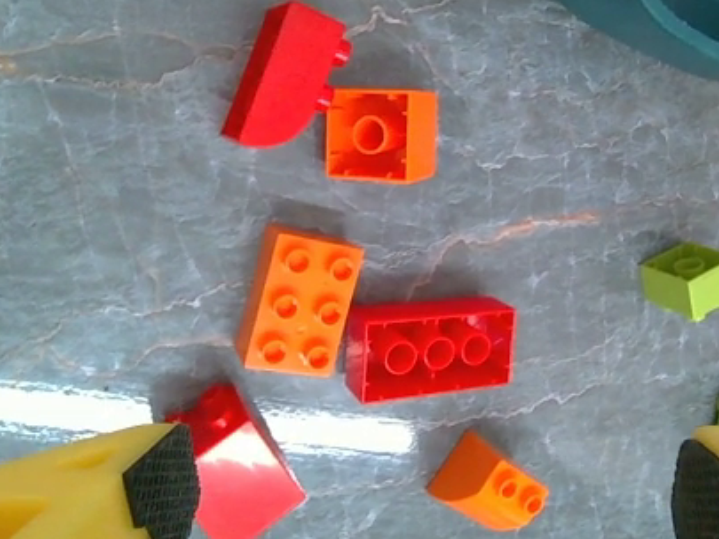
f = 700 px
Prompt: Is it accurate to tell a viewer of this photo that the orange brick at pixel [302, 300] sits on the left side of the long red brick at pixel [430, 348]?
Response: Yes

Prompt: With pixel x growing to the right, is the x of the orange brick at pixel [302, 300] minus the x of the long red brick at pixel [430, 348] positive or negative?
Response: Negative

